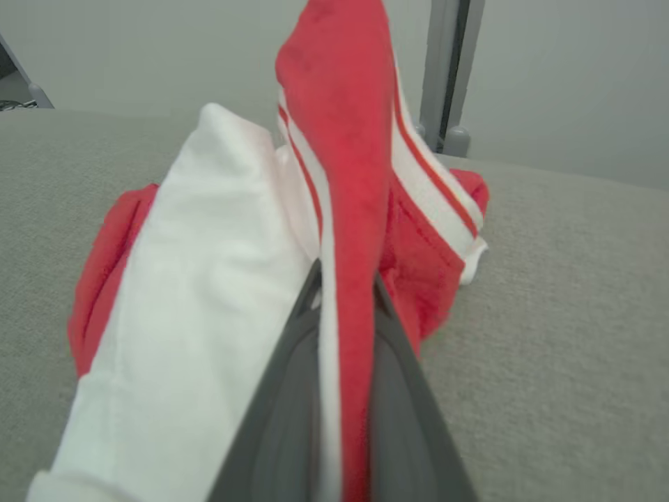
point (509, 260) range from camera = 19.3 cm
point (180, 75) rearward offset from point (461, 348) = 49.1 cm
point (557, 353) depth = 15.3 cm
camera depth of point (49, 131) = 37.5 cm
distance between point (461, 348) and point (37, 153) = 41.9 cm
